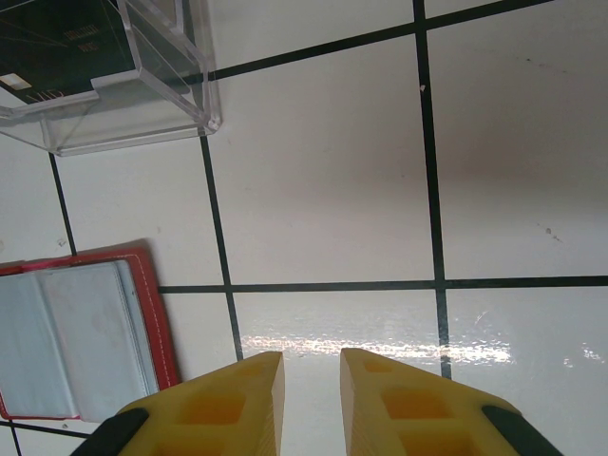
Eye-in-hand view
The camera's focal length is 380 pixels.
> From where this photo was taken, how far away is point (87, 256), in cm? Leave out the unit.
21.3
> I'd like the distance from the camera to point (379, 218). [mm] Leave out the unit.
157
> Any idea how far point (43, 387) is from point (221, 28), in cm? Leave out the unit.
24.1
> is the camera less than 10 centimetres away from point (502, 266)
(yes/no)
No.
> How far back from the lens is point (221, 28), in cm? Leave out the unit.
16.3
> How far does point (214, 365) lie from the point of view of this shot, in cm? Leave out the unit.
19.9
